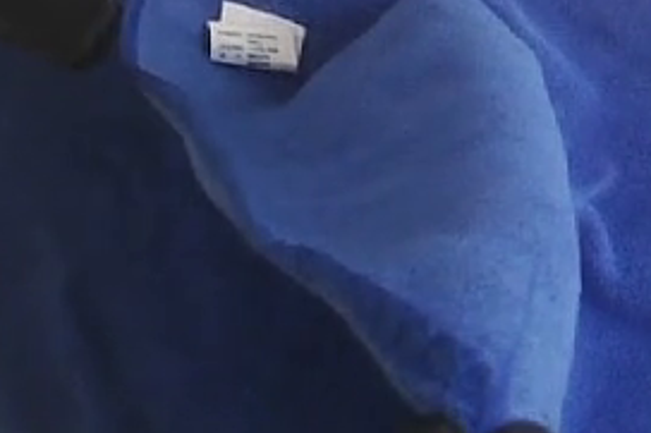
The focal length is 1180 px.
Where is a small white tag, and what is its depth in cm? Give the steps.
Pixel: (250, 39)
Edge pixels: (210, 29), (302, 47)
Span in pixels = √((302 - 210)² + (47 - 29)²) = 94 px
Real span ≈ 2.7 cm
Depth = focal length · real span / span in pixels = 1180 · 2.7 / 94 = 33.9 cm
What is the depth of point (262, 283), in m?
0.36
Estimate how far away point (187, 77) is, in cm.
34.6
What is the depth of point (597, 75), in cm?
35.4
